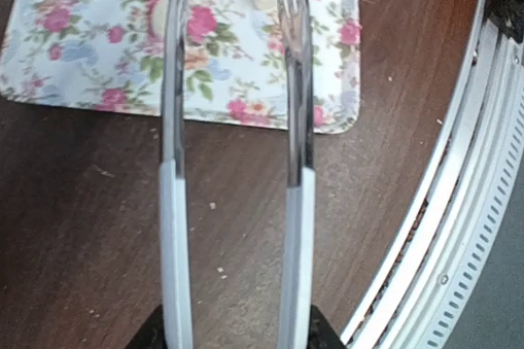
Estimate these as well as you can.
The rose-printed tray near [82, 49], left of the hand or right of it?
Relative to my fingers, the rose-printed tray near [82, 49] is on my left.
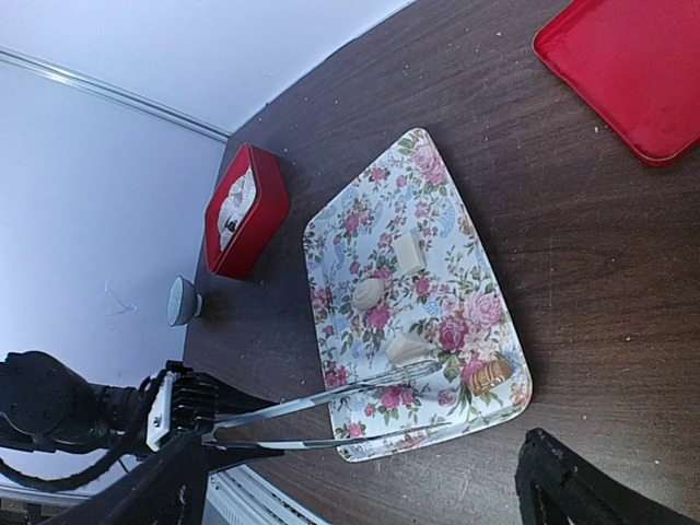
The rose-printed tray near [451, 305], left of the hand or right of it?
Relative to my fingers, the rose-printed tray near [451, 305] is on my right.
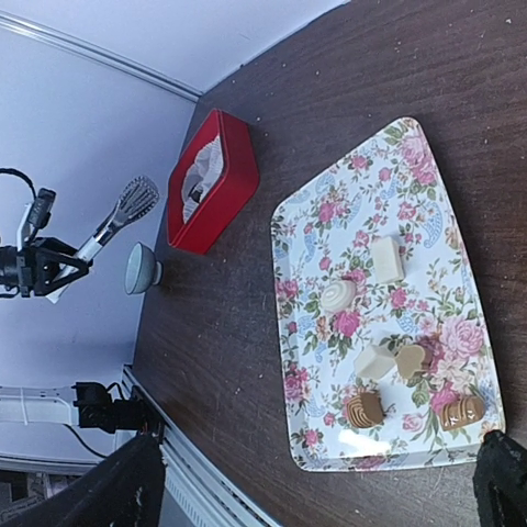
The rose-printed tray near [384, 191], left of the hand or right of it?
Relative to my fingers, the rose-printed tray near [384, 191] is on my right.
